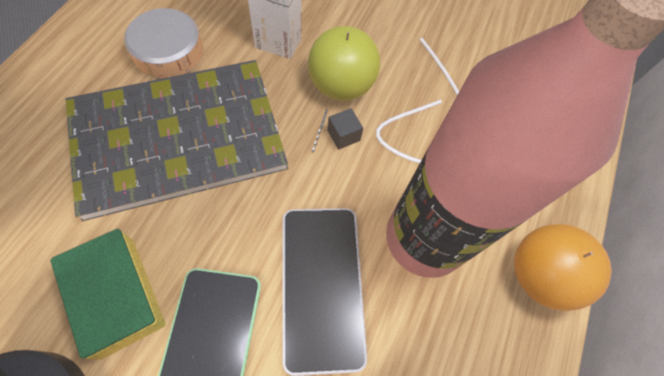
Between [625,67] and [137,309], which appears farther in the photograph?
[137,309]

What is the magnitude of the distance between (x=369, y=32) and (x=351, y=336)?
0.39 meters

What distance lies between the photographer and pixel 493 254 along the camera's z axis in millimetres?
440

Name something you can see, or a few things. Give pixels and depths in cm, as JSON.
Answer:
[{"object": "bottle", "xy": [521, 135], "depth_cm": 20.6}, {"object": "book", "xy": [170, 139], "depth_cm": 45.6}, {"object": "phone", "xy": [322, 293], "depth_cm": 40.4}, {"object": "sponge", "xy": [106, 294], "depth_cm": 36.3}]

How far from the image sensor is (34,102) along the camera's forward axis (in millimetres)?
480

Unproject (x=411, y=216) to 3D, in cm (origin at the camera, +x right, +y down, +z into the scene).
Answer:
(6.6, 2.4, 34.7)

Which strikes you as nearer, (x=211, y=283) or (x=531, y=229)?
(x=211, y=283)

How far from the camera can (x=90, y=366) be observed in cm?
37.3

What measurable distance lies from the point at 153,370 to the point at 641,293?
0.60 meters

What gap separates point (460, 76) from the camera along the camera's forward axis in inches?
21.11

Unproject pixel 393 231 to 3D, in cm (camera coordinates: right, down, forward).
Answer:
(6.0, 4.2, 40.8)

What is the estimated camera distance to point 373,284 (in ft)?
1.38

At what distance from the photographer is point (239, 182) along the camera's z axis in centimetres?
45.6

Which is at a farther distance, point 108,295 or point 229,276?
point 229,276

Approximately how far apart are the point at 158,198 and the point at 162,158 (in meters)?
0.04

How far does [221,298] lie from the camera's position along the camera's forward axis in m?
0.40

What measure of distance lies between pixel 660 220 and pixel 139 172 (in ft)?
2.23

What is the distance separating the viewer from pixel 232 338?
0.38 m
